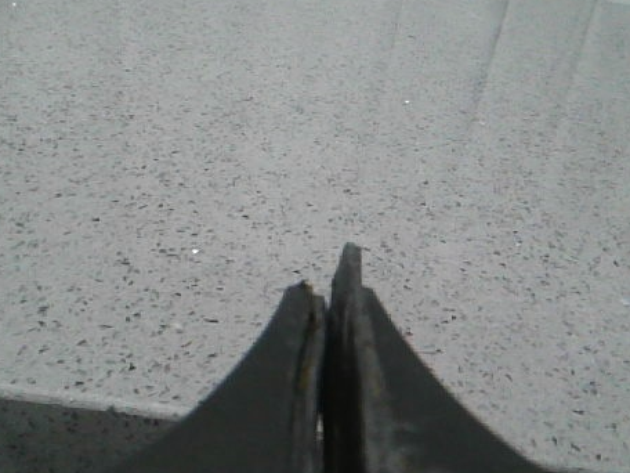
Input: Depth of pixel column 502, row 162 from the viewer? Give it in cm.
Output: 33.7 cm, roughly.
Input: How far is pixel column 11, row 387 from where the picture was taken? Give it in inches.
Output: Its depth is about 7.2 in.
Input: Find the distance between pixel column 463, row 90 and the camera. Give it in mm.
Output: Maybe 416 mm.
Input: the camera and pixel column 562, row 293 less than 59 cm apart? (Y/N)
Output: Y
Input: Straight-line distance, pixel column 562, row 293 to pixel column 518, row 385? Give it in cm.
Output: roughly 5.7 cm
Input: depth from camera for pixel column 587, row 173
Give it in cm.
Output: It's roughly 34.0 cm from the lens.
